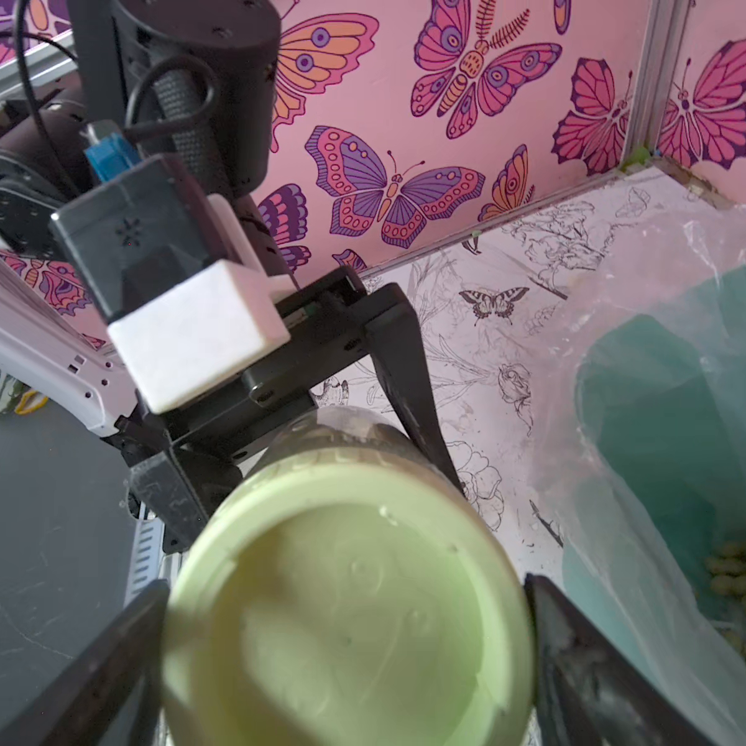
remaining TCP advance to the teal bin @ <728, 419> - 13 cm
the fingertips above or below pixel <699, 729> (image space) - above
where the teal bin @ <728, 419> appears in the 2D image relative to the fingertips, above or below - above
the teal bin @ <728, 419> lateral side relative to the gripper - right
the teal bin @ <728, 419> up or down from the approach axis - down
